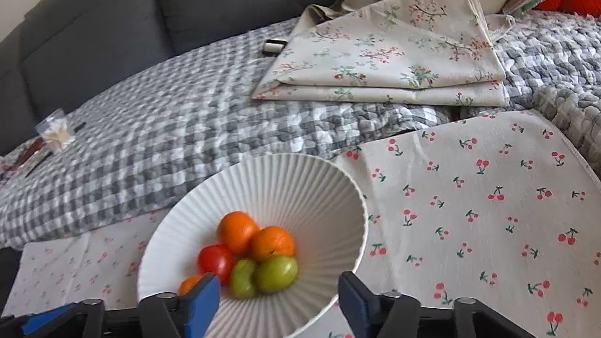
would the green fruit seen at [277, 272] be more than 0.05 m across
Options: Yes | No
No
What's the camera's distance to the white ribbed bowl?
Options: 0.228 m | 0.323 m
0.323 m
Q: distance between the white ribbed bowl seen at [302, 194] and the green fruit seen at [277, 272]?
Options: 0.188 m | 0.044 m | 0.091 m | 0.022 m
0.091 m
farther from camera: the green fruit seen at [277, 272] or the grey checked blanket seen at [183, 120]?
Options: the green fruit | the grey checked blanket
the grey checked blanket
